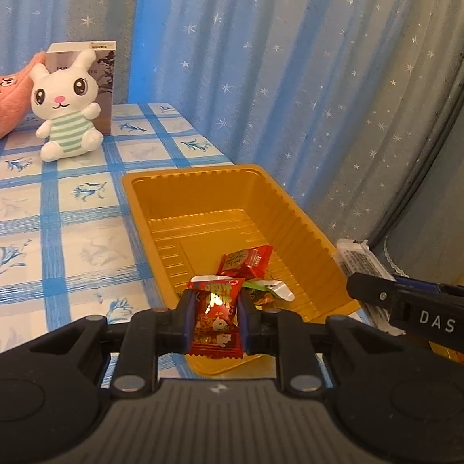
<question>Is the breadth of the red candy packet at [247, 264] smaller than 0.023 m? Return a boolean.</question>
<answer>False</answer>
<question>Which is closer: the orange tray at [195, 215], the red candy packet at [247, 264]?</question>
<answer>The nearer one is the red candy packet.</answer>
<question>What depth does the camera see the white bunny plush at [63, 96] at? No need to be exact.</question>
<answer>The depth is 42 cm.</answer>
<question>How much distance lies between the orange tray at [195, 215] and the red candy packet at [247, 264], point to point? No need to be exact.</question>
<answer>roughly 14 cm</answer>
